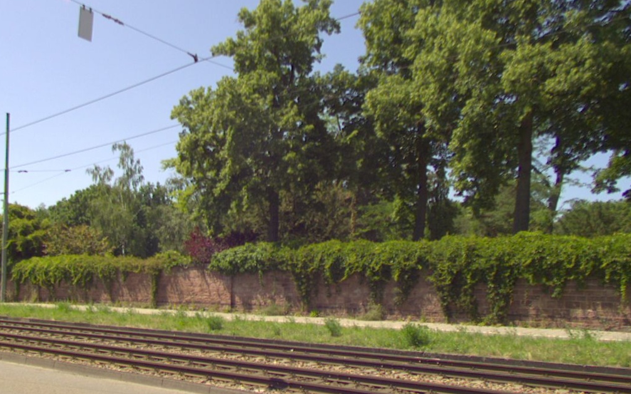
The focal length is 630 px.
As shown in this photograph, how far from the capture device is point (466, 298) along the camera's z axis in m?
21.5

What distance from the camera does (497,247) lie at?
21.0 metres

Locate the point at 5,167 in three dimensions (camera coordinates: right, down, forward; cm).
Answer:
(-1925, -194, 3691)

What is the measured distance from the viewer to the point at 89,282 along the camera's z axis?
105 feet

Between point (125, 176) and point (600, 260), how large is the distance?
1678 inches

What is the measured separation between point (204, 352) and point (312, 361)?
2.17 m

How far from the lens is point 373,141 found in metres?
30.6

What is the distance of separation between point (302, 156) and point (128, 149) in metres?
32.1

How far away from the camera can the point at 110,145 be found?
5531cm

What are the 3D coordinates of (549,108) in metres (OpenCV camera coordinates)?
(8.23, -2.99, 24.84)

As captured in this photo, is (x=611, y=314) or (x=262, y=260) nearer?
(x=611, y=314)

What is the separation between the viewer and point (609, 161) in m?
30.2

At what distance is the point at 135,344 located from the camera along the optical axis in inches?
525

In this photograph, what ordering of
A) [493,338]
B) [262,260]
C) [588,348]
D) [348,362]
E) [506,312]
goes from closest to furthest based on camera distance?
[348,362] → [588,348] → [493,338] → [506,312] → [262,260]

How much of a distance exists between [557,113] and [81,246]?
2605cm

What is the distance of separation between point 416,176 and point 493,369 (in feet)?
77.2

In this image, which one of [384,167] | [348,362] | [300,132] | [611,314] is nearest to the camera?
[348,362]

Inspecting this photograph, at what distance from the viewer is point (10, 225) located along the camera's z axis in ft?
121

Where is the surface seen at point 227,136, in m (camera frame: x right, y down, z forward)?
(-4.35, -2.86, 30.67)

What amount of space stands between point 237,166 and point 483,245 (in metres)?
10.7

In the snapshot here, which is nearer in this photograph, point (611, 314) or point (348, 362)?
point (348, 362)

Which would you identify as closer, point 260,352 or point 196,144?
point 260,352

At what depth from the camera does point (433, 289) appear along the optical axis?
22319mm
